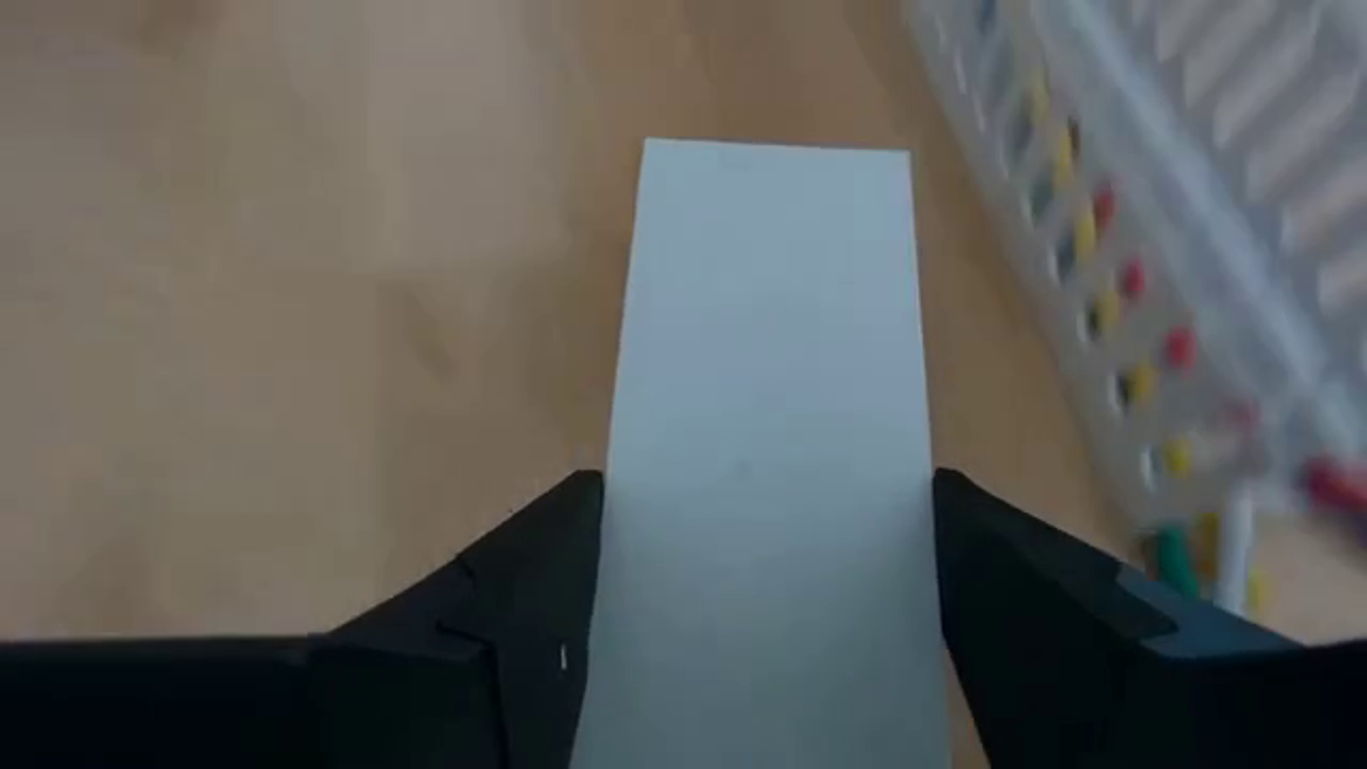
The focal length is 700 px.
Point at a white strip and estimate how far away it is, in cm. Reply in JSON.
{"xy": [765, 648], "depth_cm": 8.9}
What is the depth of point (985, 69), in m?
0.162
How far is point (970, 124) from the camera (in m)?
0.167
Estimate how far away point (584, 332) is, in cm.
14.4
